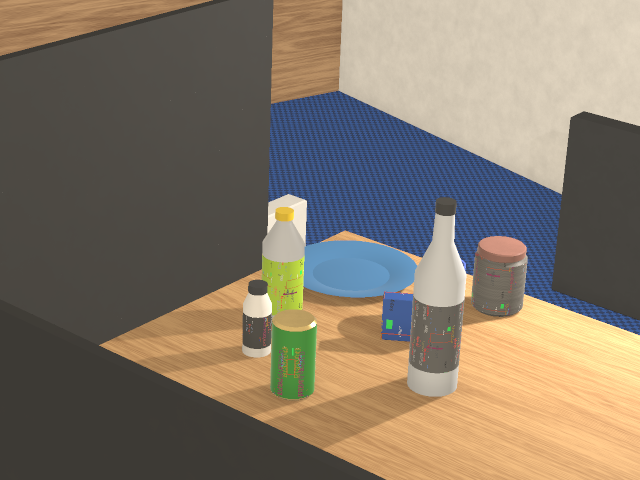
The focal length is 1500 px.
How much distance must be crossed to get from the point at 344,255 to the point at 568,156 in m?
2.02

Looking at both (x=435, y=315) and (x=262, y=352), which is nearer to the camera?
(x=435, y=315)

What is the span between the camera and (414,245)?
5.01 metres

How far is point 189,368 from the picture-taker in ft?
7.51

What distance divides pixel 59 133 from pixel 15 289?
10.47 inches

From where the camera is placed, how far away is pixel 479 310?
8.180ft

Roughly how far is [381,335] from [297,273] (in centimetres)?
16.8

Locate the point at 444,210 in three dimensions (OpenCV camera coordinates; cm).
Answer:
(17.8, -4.2, 214.0)

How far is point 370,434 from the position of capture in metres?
2.13

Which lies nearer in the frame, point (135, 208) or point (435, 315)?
point (435, 315)

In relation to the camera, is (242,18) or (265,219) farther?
(265,219)

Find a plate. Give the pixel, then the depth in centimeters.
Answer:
(356,268), 263.2 centimeters

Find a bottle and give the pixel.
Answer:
(257, 320)

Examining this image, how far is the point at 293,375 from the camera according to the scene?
2.19 m

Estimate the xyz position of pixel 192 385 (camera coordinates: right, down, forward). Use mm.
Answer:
(-191, 218, 2241)

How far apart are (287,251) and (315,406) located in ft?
0.97

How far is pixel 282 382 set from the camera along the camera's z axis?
2.20 metres

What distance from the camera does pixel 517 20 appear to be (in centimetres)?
547.4

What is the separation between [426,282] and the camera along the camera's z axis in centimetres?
216.9
